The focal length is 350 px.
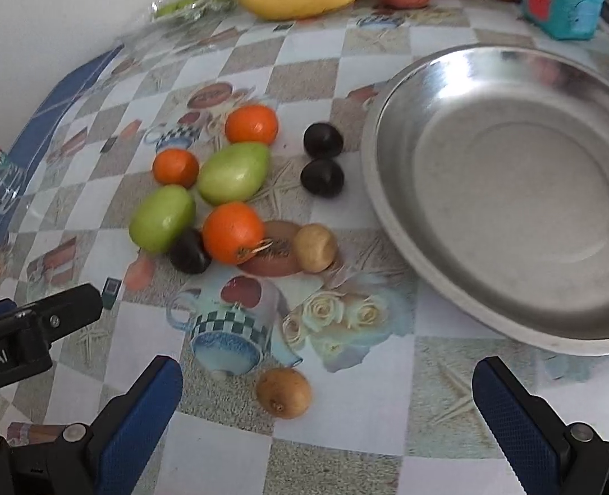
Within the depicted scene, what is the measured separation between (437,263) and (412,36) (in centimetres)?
25.3

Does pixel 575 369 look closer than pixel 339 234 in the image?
Yes

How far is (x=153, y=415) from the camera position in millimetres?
83

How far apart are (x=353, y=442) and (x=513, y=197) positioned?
169 mm

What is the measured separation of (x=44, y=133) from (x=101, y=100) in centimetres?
18.7

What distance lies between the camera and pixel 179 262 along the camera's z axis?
0.207 meters

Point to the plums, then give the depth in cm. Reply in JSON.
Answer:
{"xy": [322, 179], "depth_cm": 20.5}

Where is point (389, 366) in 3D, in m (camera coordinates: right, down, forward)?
(0.042, 0.059, 0.161)

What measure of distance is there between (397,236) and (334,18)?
0.318m

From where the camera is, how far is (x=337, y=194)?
218 mm

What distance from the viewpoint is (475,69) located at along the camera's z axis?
0.217 m

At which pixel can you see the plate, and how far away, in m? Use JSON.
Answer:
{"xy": [532, 195], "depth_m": 0.180}

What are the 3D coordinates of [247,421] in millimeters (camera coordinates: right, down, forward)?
(-31, 93, 166)

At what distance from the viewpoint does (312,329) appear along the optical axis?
0.180m

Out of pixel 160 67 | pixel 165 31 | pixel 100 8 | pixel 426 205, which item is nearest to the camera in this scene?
pixel 426 205

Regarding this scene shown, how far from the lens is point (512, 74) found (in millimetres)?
212

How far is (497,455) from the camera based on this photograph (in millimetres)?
123

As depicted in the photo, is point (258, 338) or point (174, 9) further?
point (174, 9)

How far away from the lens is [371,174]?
178mm
